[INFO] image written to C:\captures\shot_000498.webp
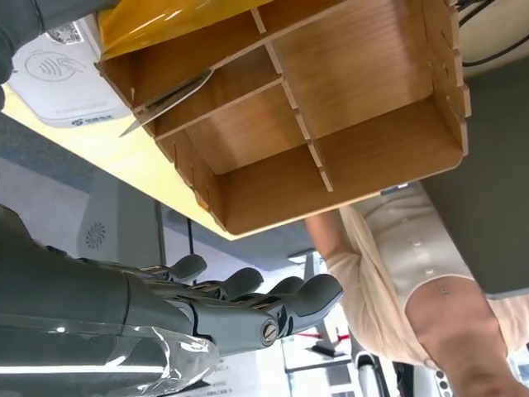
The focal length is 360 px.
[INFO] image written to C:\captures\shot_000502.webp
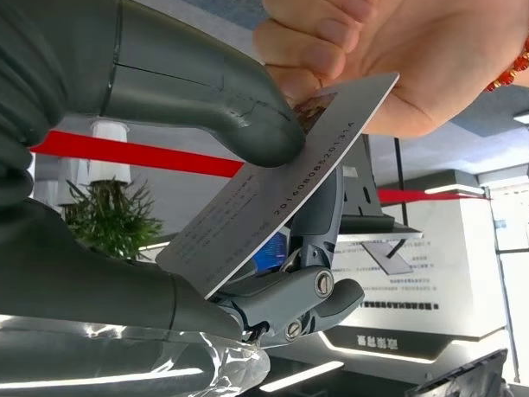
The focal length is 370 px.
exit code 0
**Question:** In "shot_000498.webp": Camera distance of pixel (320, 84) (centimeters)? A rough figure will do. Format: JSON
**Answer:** {"result_cm": 29}

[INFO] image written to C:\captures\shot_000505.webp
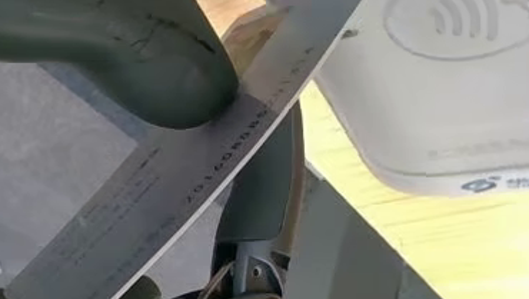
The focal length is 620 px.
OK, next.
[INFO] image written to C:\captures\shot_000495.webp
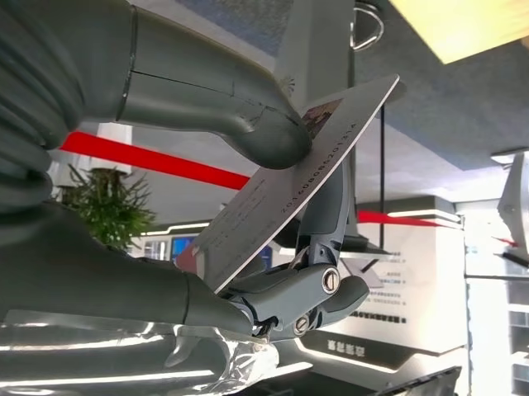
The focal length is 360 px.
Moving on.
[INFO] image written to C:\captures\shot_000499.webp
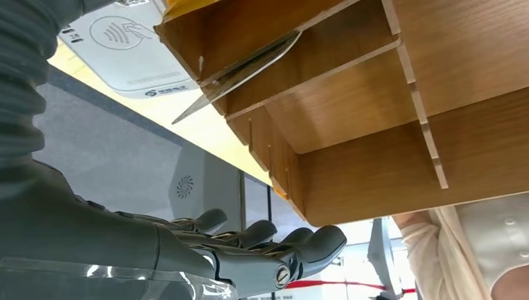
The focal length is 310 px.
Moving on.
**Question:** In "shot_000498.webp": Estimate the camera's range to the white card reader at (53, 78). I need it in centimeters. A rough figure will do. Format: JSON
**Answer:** {"result_cm": 26}

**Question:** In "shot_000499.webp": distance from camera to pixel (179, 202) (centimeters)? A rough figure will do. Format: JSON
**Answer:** {"result_cm": 123}

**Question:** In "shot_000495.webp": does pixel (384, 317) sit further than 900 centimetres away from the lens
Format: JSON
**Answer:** {"result": false}

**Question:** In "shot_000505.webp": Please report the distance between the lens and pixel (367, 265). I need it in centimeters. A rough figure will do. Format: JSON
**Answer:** {"result_cm": 125}

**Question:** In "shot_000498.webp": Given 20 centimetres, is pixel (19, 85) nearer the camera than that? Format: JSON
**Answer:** {"result": false}

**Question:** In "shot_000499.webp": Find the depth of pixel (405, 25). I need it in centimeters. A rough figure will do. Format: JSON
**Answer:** {"result_cm": 19}

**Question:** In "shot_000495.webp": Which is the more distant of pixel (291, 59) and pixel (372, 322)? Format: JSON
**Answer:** {"result": "pixel (372, 322)"}

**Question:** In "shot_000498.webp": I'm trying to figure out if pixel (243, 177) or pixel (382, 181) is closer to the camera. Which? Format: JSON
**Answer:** {"result": "pixel (382, 181)"}

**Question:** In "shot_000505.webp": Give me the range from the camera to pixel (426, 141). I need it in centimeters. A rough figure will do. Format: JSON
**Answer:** {"result_cm": 18}

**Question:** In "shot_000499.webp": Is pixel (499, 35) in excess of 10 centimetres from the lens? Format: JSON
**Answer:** {"result": true}

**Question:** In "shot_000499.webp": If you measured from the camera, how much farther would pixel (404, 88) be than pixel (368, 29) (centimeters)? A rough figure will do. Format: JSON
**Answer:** {"result_cm": 6}

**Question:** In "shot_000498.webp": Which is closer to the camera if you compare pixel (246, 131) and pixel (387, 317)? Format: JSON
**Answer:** {"result": "pixel (246, 131)"}

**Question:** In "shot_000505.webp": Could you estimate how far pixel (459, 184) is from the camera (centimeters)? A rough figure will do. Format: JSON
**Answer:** {"result_cm": 18}

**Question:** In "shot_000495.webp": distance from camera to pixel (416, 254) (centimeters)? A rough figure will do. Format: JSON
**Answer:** {"result_cm": 527}

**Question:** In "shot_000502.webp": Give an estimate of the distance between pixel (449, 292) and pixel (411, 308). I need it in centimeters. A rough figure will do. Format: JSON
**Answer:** {"result_cm": 60}

